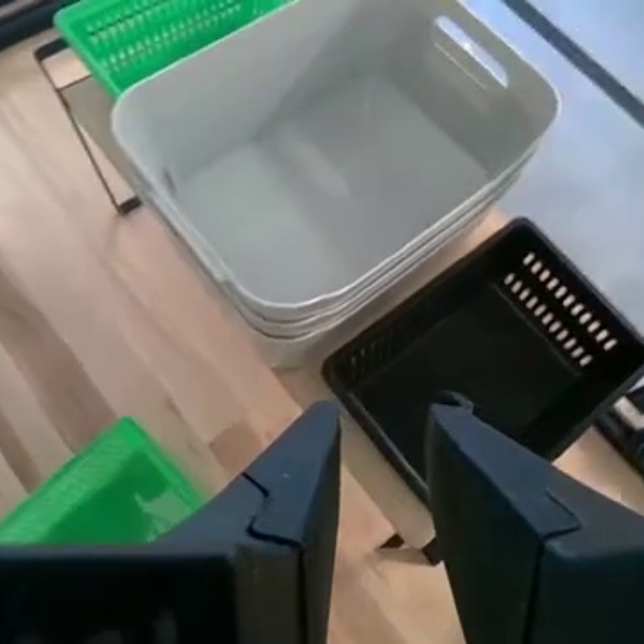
**Which way, up or down in its own camera frame, should the end effector shift to point directly at the bright green basket seen at (131, 36)?**
up

**In which lateral direction, left or right, does the white bin seen at (330, 135) sit relative to the gripper?**
left

**Where is the white bin seen at (330, 135) vertically relative to where my hand is pointing, in the wrist camera image (millimeters)?**
up 38

